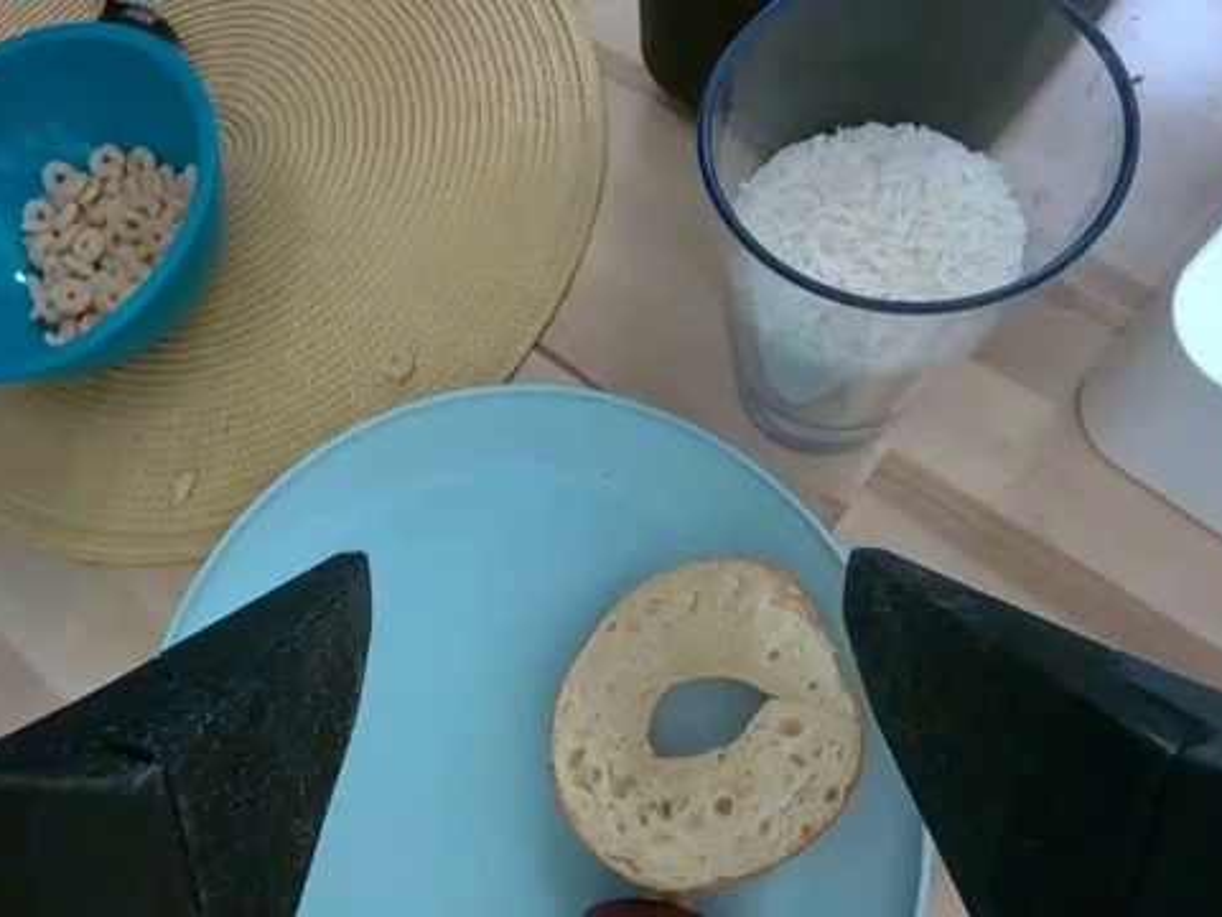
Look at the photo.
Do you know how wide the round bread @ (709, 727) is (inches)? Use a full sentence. The round bread @ (709, 727) is roughly 3.8 inches across.
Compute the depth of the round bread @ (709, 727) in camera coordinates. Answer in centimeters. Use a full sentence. Looking through the camera, the round bread @ (709, 727) is about 27.5 centimeters away.
